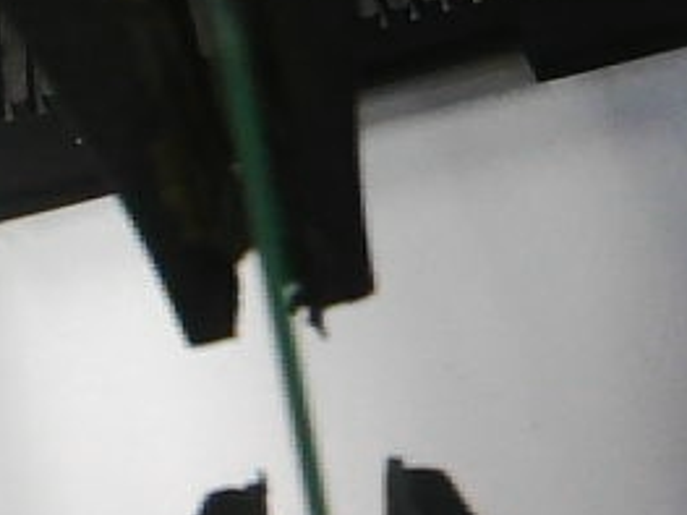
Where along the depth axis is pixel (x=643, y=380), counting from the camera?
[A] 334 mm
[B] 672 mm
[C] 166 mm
[A] 334 mm

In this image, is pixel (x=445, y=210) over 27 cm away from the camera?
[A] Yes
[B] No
[A] Yes

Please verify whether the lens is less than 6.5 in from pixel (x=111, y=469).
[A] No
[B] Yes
[A] No

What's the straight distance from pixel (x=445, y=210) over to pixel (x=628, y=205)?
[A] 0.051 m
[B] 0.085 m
[A] 0.051 m

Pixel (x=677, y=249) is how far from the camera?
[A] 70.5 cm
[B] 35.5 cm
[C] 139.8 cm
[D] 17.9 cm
[B] 35.5 cm

